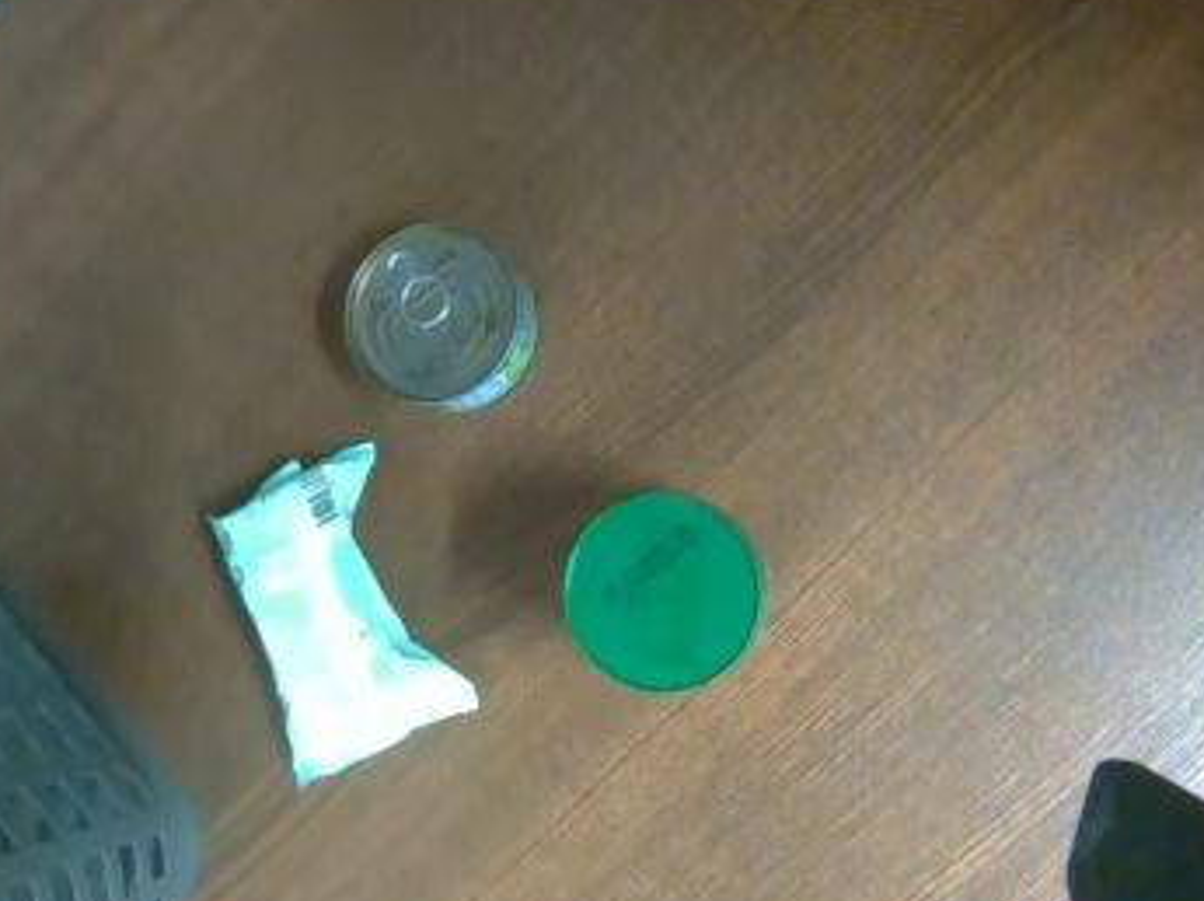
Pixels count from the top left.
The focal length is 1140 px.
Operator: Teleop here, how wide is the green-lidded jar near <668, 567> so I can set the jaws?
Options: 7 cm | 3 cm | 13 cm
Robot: 7 cm
